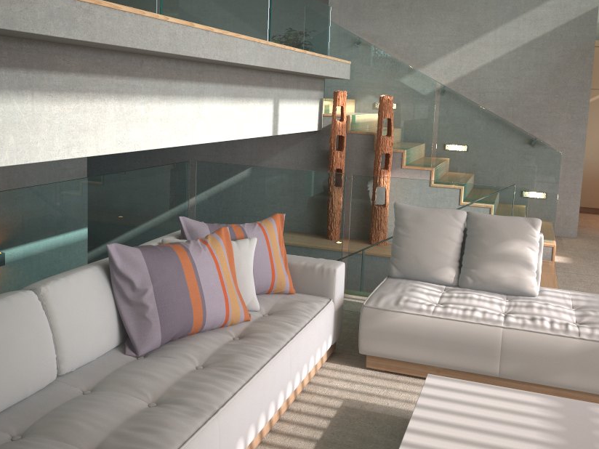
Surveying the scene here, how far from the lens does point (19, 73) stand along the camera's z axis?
9.51ft

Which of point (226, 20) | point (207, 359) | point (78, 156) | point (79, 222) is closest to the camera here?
point (207, 359)

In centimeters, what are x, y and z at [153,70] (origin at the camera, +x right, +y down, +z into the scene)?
(-90, -95, 389)

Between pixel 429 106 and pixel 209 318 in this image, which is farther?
pixel 429 106

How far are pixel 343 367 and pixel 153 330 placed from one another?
1.31m

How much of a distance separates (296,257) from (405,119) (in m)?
3.43

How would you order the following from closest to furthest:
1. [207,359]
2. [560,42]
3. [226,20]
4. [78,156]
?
1. [207,359]
2. [78,156]
3. [226,20]
4. [560,42]

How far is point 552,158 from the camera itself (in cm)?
648

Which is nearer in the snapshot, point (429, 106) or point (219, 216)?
point (219, 216)

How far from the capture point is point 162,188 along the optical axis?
5116mm

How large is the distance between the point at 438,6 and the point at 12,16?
6.40 meters

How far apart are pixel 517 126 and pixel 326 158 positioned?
2485 millimetres

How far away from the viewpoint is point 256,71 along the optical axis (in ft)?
17.5

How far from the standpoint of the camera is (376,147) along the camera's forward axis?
682 cm

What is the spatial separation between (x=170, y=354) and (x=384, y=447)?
1.06 m

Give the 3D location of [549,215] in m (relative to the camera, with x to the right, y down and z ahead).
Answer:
(2.59, -0.09, 6.59)

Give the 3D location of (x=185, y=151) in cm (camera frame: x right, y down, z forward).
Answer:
(-139, -89, 781)

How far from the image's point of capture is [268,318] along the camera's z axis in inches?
135

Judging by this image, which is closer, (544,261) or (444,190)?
(444,190)

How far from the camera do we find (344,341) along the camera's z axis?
425 centimetres

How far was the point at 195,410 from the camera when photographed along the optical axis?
2.45 meters

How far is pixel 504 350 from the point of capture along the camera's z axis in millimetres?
3481

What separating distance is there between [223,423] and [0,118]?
5.35 ft
